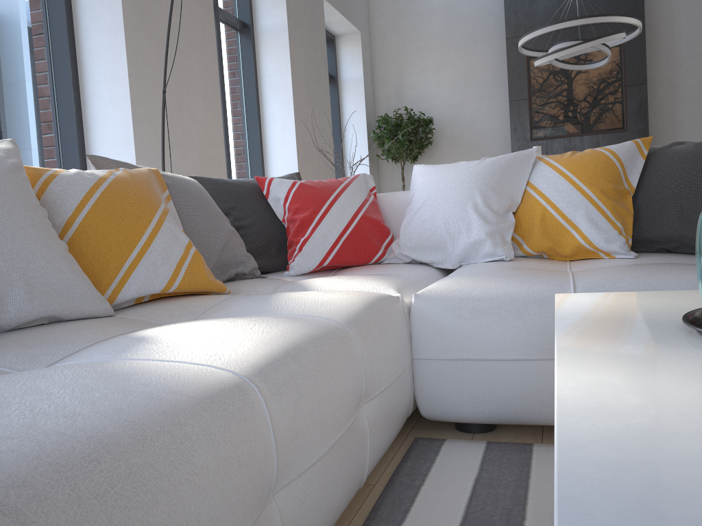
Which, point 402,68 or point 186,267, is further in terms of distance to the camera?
point 402,68

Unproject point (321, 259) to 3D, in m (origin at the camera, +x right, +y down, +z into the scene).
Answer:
(-0.11, -0.01, 2.23)

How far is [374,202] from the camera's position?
2.47 meters

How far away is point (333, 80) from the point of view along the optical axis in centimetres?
775

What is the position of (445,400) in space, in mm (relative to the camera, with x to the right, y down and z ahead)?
(249, 363, 1606)

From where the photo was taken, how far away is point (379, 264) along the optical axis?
230 centimetres

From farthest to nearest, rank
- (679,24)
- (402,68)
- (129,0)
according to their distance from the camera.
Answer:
(402,68) > (679,24) > (129,0)

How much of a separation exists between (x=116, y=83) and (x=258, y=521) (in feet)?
10.5

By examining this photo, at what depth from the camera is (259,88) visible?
5641 millimetres

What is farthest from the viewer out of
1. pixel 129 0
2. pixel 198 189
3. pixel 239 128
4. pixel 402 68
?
pixel 402 68

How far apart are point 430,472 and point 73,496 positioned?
3.40 feet

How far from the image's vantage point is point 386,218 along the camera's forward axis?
8.36 feet

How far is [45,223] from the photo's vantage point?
1.30m

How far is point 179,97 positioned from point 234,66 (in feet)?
5.89

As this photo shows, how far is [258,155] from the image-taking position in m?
5.64

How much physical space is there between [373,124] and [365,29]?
47.8 inches

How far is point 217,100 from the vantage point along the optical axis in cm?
429

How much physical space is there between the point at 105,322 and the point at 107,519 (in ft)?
2.67

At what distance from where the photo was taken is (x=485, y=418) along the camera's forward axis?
1591 mm

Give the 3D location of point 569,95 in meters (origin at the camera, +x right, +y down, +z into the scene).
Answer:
(2.53, -1.94, 7.03)

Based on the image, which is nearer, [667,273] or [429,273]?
[667,273]

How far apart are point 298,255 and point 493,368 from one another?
0.93 metres

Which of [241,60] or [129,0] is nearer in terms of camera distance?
[129,0]
